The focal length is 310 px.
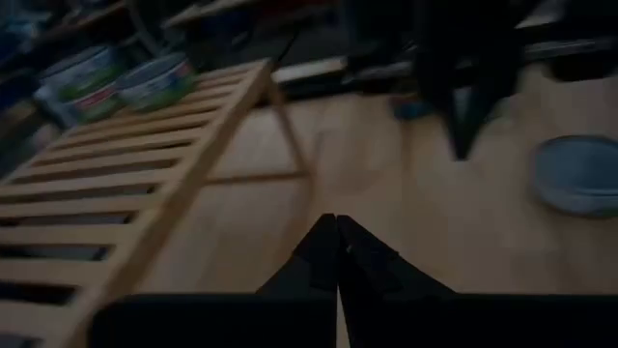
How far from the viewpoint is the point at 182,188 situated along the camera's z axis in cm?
21.7

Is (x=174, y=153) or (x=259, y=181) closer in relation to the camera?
(x=174, y=153)

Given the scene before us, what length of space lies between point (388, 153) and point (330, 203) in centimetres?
11.5

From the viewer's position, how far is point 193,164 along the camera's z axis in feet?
0.754

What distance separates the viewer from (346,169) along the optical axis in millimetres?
436

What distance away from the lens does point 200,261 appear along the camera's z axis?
15.09 inches

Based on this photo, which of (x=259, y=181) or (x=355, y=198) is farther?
(x=259, y=181)

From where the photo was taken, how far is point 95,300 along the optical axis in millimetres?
157

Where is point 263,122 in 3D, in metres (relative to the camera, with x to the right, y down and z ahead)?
(-0.094, -0.107, 0.613)

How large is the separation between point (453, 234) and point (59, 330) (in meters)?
0.309

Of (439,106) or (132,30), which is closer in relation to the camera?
(439,106)

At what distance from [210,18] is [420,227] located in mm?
3504

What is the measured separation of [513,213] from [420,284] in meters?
0.307

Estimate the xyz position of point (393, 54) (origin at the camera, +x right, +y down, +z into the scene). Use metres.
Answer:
(0.139, -0.207, 0.527)

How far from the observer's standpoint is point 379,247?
0.080 m

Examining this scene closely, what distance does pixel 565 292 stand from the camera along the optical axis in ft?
0.831

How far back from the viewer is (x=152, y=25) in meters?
3.036

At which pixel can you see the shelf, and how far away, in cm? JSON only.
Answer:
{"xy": [126, 184], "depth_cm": 23.4}
